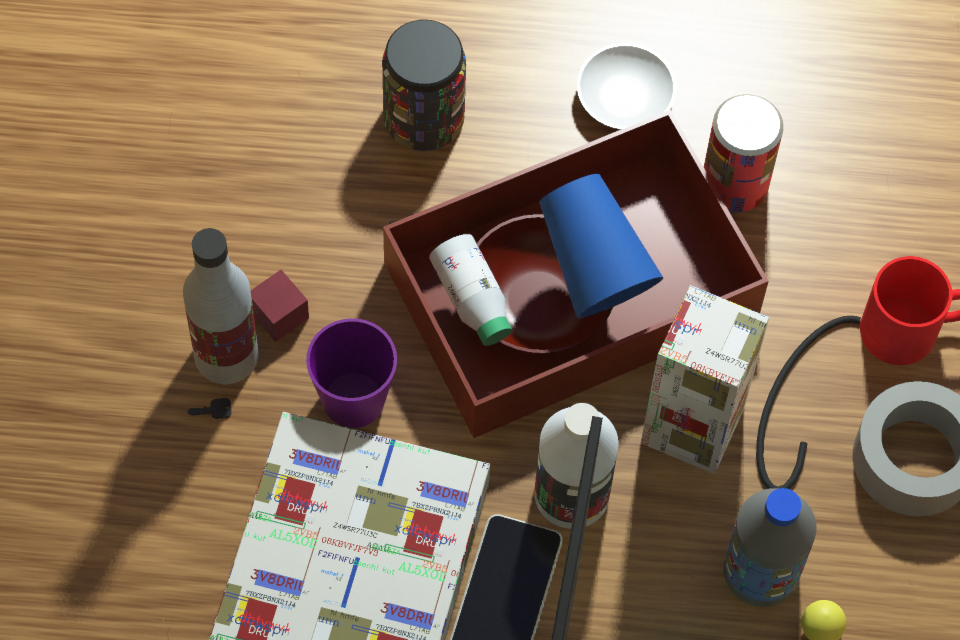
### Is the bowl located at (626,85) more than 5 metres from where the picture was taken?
no

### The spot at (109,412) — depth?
2.48 metres

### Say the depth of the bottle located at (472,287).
2.45 metres

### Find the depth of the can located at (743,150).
2.48 metres

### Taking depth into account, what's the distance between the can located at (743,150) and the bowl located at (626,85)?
0.20 metres

